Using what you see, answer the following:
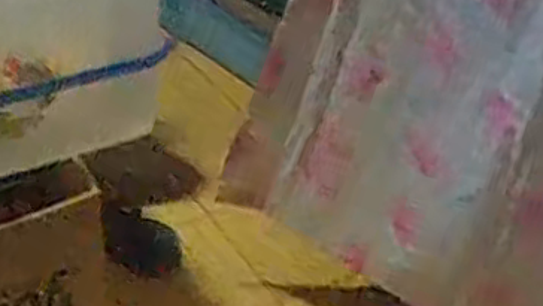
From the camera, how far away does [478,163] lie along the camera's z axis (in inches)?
40.35

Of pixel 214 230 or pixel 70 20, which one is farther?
pixel 214 230

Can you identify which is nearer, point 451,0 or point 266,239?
point 451,0

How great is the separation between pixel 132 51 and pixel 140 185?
41.8 cm

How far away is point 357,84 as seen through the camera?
1.050 m

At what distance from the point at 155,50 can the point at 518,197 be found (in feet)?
1.457

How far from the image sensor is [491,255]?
1106 millimetres

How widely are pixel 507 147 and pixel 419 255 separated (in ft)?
0.678

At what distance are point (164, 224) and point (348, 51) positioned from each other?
42.7cm

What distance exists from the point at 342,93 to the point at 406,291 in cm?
28.7

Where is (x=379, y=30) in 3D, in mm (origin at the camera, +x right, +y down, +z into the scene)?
(120, -138, 1010)

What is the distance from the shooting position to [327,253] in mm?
1172

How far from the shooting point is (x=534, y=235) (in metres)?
1.075

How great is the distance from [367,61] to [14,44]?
1.346ft

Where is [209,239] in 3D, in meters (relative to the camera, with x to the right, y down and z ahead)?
(-0.091, 0.127, 1.286)

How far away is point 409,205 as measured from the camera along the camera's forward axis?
107.3 cm

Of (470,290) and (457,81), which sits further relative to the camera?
(470,290)

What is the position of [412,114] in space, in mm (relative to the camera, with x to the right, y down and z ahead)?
(160, -45, 1039)

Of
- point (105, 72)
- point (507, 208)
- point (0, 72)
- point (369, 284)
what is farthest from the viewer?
point (369, 284)

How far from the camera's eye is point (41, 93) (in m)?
0.895

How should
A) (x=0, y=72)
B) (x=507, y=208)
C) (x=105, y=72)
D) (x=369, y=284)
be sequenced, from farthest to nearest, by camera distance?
(x=369, y=284) → (x=507, y=208) → (x=105, y=72) → (x=0, y=72)

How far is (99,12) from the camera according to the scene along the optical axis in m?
0.889

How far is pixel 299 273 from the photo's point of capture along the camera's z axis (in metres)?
1.212
